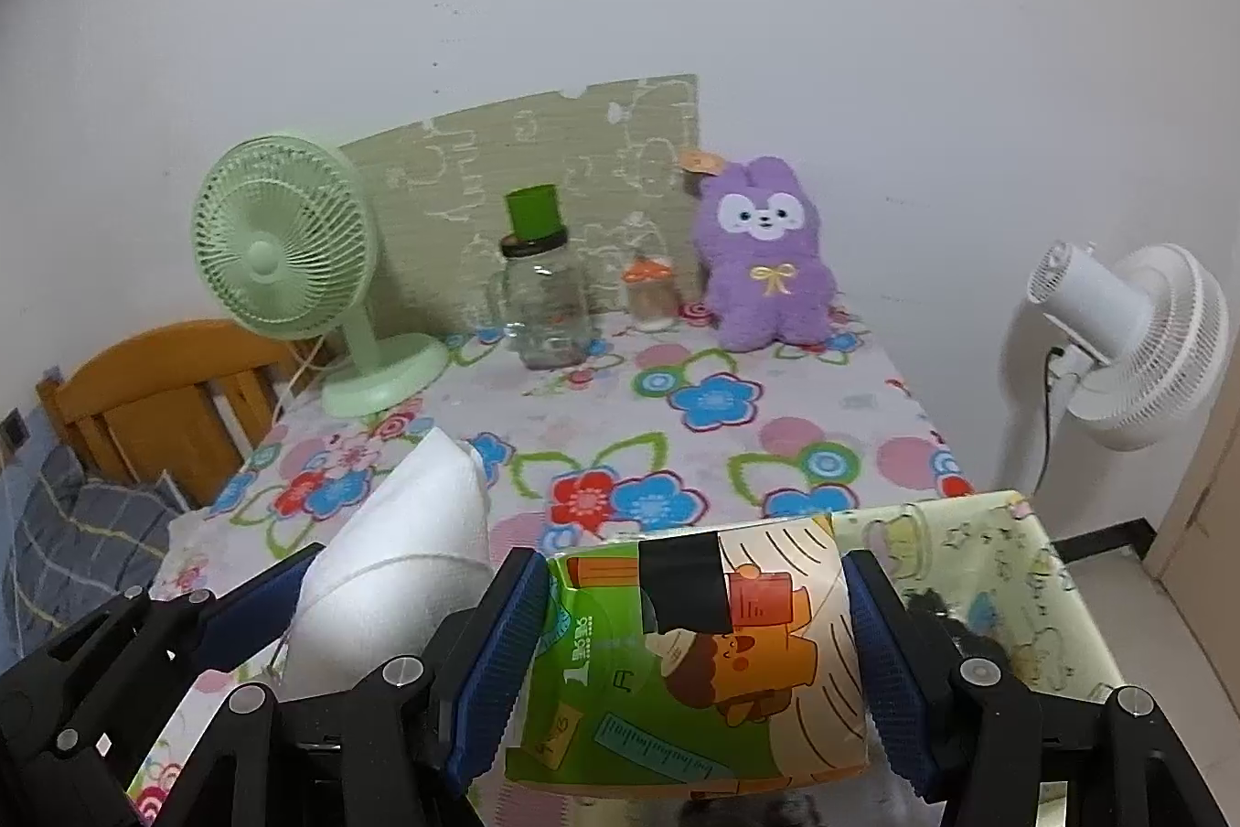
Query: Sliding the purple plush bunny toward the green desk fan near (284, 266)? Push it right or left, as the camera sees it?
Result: Left.
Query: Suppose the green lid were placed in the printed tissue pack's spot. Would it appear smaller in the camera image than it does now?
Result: No.
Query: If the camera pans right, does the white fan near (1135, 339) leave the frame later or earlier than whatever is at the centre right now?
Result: Later.
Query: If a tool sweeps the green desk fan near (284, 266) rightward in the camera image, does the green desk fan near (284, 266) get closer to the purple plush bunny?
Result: Yes.
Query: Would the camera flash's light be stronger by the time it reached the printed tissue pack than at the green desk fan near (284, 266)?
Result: Yes.
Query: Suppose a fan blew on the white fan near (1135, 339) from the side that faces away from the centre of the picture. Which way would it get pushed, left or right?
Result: Left.
